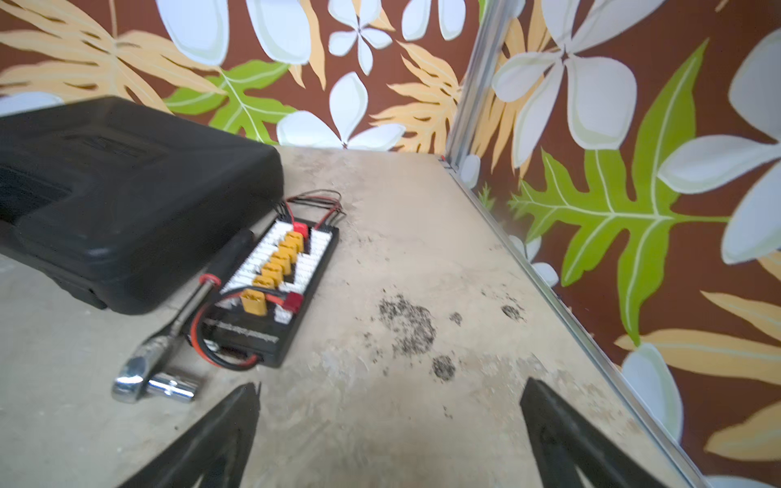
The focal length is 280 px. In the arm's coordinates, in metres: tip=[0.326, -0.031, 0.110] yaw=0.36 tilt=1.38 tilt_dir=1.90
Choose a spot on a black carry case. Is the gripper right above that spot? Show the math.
Black carry case: pixel (131, 188)
Spot straight below the gripper: (363, 485)
Gap right in the picture ≈ -0.192 m
Gap up in the picture ≈ 0.141 m
Picture right, in the arm's axes = (cos(yaw), sin(yaw)) = (cos(0.36), sin(0.36)) = (0.936, 0.352)
Picture up, in the arm's axes = (-sin(yaw), cos(yaw)) = (-0.352, 0.936)
Move = gap right × picture right + gap up × picture up = -0.192 × (0.936, 0.352) + 0.141 × (-0.352, 0.936) = (-0.229, 0.064) m
Target = tip + move = (0.326, -0.031) + (-0.229, 0.064) = (0.097, 0.033) m
Length of the move = √((-0.229)² + 0.064²) = 0.238 m
Lined up (within 0.02 m)? 0.238 ≥ 0.02, so no
